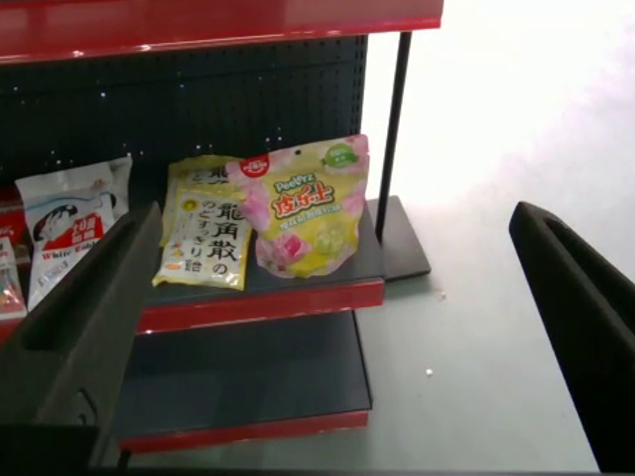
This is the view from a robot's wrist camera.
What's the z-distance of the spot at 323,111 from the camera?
78.8 centimetres
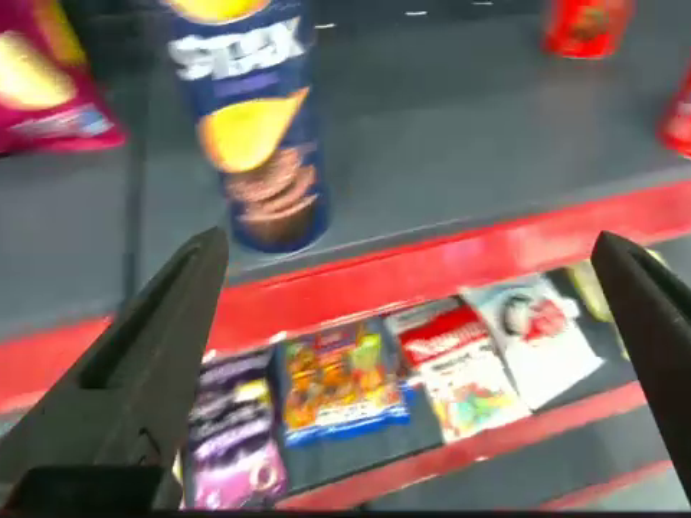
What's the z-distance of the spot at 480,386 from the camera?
62.1 centimetres
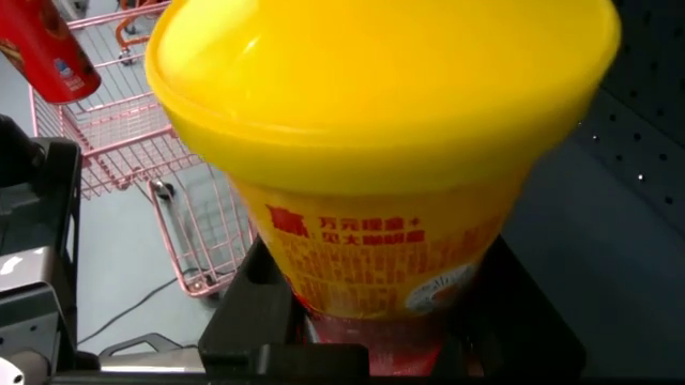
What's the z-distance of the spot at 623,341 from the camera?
21.3 centimetres
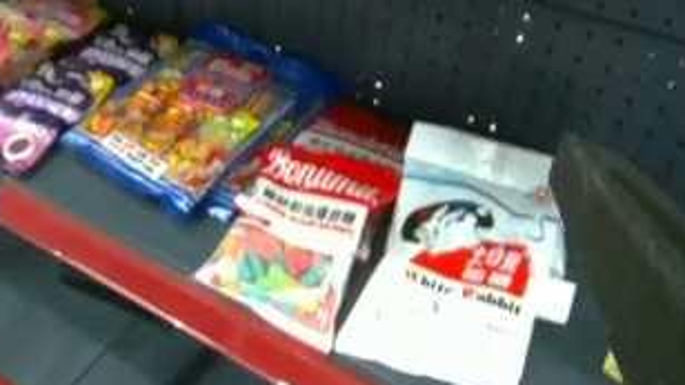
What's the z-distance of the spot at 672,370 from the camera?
10.2 centimetres
